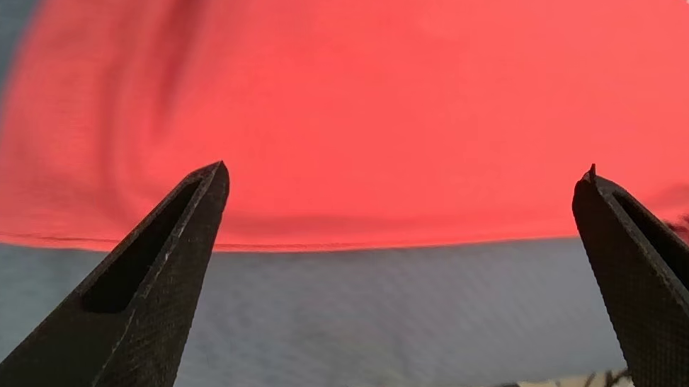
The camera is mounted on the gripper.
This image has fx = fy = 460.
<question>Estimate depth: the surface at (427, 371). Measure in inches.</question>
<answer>10.6</answer>
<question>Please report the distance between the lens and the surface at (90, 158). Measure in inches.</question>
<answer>6.1</answer>
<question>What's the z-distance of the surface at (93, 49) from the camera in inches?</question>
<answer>6.0</answer>
